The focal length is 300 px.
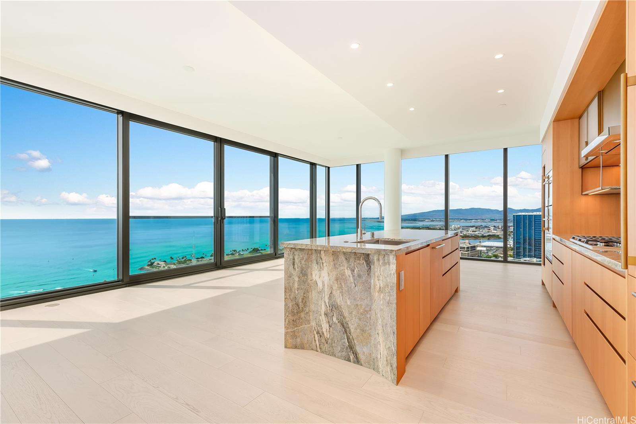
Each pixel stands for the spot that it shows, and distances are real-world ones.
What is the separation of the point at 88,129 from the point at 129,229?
1.48 metres

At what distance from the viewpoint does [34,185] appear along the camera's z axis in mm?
3617

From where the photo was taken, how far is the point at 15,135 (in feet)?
11.4

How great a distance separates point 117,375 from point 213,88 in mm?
3251

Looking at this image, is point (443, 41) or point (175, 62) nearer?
point (443, 41)

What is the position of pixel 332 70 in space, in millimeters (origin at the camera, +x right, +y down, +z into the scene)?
(154, -1462, 3064)

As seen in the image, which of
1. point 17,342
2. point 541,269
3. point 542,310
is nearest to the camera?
point 17,342

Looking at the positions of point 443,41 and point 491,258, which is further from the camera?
point 491,258

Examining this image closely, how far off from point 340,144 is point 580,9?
4853mm

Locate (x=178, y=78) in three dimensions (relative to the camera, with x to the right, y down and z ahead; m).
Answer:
(-1.67, -1.60, 3.55)

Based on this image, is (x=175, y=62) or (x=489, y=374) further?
(x=175, y=62)

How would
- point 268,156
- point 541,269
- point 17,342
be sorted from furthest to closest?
point 268,156 → point 541,269 → point 17,342

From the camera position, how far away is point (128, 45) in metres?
2.83

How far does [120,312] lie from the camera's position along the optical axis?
312 centimetres

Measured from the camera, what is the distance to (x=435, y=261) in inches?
107

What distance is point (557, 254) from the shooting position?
3.01 metres

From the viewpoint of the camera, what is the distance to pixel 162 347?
231 cm

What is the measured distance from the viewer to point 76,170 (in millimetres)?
3963

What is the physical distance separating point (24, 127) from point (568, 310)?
5.98 metres

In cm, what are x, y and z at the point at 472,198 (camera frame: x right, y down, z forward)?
(342, -29, 655)

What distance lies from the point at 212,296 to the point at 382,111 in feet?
11.4

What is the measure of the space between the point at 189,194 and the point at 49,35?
113 inches

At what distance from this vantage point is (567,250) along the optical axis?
251 cm
